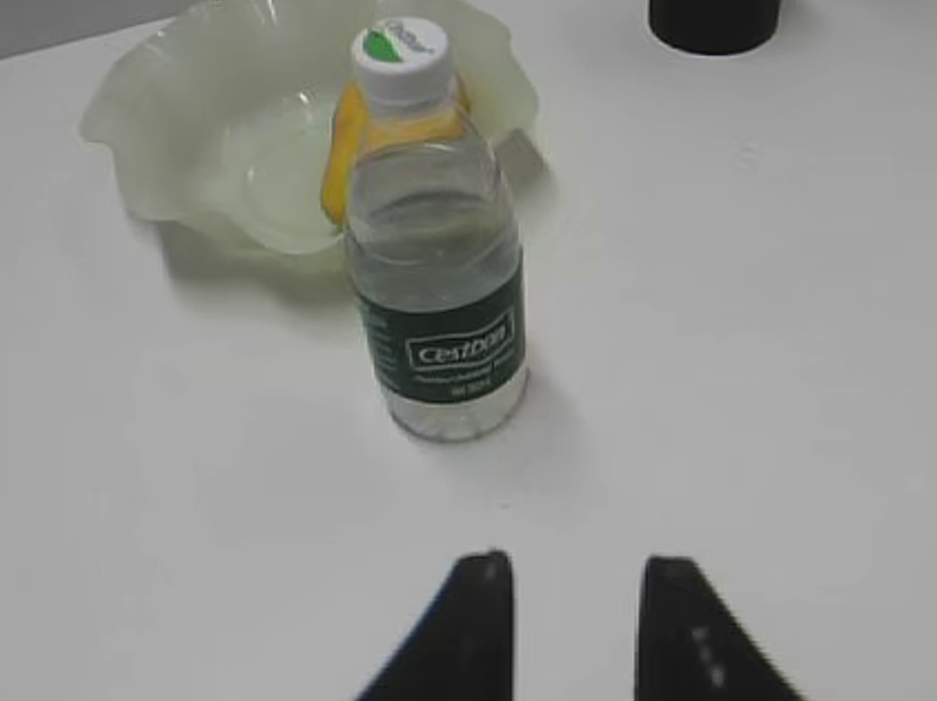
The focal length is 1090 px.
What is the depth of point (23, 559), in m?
0.410
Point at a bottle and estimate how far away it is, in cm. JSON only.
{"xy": [432, 239], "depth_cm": 37.0}
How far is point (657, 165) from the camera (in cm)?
56.7
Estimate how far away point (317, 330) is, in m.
0.490
